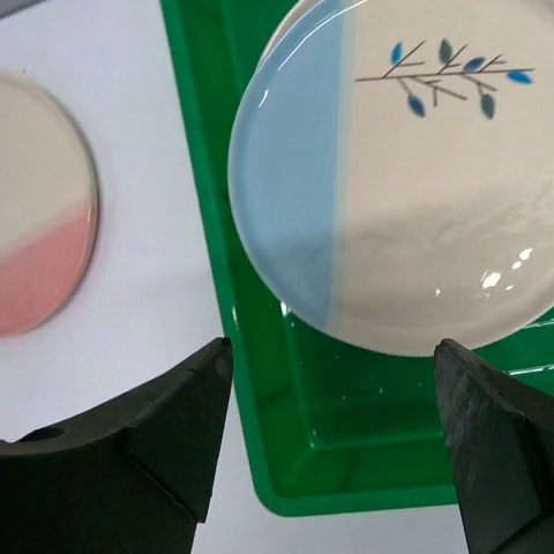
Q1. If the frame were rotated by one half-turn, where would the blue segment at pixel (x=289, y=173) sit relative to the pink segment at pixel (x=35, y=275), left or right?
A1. left

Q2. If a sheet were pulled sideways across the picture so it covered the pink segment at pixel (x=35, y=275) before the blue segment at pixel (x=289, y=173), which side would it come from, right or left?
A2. left

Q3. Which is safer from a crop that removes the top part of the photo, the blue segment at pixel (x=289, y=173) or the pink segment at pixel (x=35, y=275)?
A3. the pink segment

